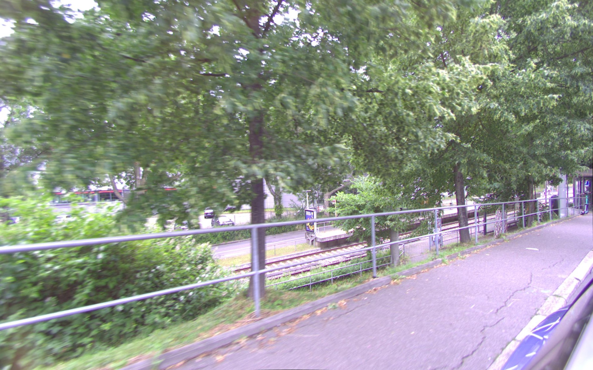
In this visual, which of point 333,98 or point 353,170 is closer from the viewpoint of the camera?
point 333,98

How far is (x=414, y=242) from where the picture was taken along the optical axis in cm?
2887

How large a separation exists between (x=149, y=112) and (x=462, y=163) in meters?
7.30

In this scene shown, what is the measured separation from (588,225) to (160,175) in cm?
1407

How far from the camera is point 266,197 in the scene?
430 centimetres

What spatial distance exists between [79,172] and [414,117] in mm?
4062

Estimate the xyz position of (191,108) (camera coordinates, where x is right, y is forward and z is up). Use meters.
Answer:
(-1.23, 3.72, 0.86)

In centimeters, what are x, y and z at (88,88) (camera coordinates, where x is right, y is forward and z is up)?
(-176, 264, 77)

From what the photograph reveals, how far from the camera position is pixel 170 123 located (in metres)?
3.53

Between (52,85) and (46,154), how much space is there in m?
0.56

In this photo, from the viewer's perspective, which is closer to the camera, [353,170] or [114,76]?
[114,76]

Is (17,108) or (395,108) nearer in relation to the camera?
(17,108)

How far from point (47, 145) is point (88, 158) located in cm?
104

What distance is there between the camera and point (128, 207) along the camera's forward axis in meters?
2.89

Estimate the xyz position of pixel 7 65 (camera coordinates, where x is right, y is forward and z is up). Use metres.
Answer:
(-2.39, 2.57, 0.94)

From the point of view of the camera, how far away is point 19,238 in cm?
459

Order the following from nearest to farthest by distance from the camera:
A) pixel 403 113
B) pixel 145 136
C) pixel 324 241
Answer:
pixel 145 136, pixel 403 113, pixel 324 241

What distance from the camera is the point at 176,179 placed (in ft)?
10.6

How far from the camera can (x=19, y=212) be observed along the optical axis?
4.96 metres

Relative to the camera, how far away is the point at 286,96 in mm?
2580

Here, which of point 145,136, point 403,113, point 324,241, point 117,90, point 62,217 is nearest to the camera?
point 117,90

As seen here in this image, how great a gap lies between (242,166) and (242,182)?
29 centimetres

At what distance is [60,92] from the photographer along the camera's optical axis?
285cm
